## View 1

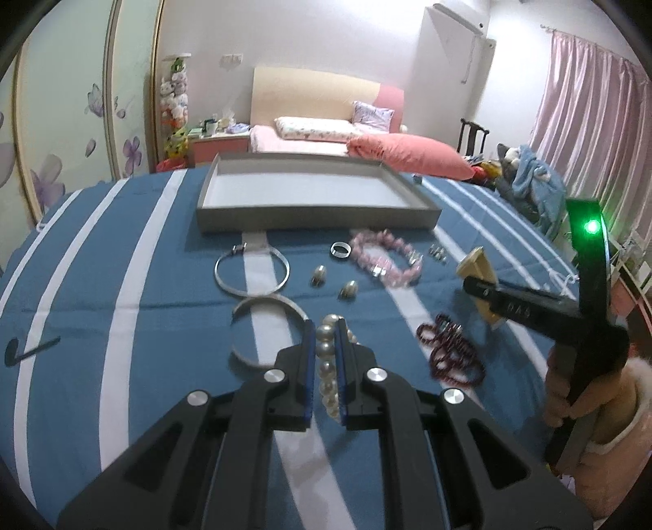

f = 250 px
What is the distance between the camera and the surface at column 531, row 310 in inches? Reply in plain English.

I'd estimate 4.8 in.

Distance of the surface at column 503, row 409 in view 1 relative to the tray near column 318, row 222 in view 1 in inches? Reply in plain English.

Looks like 11.0 in.

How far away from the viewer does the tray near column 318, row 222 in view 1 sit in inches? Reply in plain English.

Roughly 11.6 in.

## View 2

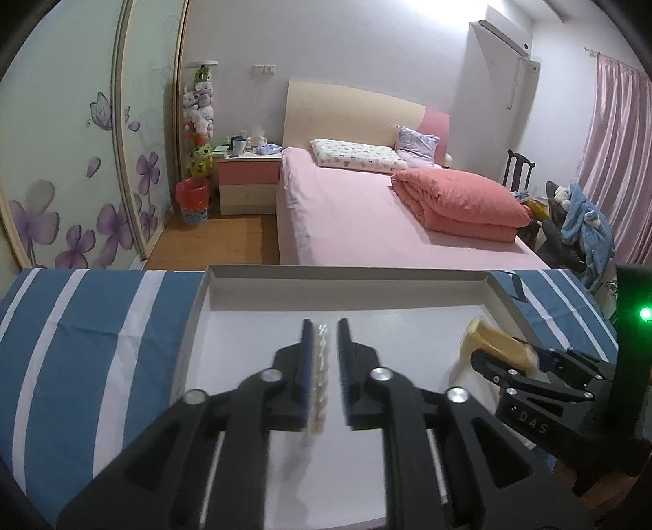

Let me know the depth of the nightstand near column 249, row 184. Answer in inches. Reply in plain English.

The camera is 65.3 in from the nightstand near column 249, row 184.

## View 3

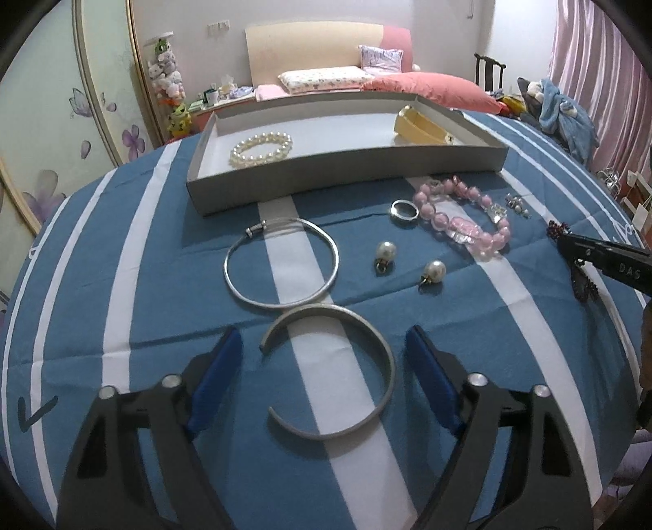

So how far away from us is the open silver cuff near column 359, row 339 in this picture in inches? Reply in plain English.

I'd estimate 4.8 in.

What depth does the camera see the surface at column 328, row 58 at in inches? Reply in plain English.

About 61.0 in from the camera.

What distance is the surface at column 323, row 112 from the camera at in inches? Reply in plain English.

Estimated at 12.3 in.

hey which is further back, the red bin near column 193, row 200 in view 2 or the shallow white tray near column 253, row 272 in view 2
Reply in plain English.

My answer is the red bin.

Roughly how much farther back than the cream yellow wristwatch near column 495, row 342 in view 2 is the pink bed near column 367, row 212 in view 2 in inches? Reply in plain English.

That's about 37.7 in.

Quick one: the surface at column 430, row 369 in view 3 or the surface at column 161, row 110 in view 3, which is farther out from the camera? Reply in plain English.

It would be the surface at column 161, row 110 in view 3.

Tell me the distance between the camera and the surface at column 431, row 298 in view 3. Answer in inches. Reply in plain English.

I'd estimate 5.3 in.

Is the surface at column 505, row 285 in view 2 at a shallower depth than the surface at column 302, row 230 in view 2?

Yes

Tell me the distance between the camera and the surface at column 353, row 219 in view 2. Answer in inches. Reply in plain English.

41.4 in or so.

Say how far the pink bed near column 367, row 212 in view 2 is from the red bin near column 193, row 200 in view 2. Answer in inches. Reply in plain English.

Straight line: 46.6 in.

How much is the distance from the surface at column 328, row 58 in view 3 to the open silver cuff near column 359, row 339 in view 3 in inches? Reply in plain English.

Just about 89.1 in.

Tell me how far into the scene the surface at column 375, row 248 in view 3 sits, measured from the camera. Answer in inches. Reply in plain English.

Roughly 6.2 in from the viewpoint.

